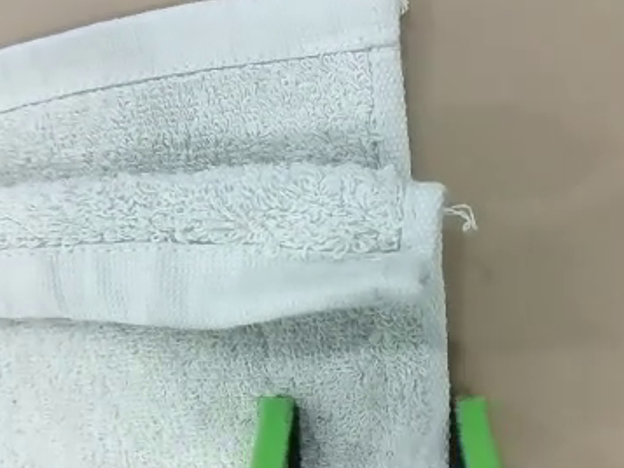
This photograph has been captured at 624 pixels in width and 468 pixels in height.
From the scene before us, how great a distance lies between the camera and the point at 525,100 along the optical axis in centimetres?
13.7

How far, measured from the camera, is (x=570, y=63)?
13.4 cm

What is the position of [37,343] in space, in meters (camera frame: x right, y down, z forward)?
(-0.077, 0.030, 0.165)

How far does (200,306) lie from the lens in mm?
136

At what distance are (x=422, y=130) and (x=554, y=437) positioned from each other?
0.09m

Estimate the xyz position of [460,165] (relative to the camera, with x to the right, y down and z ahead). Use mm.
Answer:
(34, -16, 143)

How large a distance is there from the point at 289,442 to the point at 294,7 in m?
0.10

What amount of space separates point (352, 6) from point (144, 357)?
0.10 meters

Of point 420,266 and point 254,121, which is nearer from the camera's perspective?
point 420,266

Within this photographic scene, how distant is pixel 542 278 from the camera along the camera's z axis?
0.14 metres

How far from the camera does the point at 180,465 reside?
0.16 meters

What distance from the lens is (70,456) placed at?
168mm

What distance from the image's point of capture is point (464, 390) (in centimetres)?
15.3

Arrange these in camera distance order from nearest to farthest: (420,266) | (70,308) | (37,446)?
(420,266) → (70,308) → (37,446)

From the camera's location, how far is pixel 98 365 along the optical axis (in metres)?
0.16

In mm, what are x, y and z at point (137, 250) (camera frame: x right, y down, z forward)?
(-39, 4, 138)

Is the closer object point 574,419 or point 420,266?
point 420,266

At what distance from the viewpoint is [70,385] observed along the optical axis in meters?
0.16

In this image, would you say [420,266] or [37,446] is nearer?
[420,266]

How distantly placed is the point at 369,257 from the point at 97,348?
0.08 m

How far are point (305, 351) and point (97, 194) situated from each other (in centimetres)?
6.2

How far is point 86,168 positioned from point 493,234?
0.338 ft

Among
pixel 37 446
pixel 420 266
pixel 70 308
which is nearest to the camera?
pixel 420 266
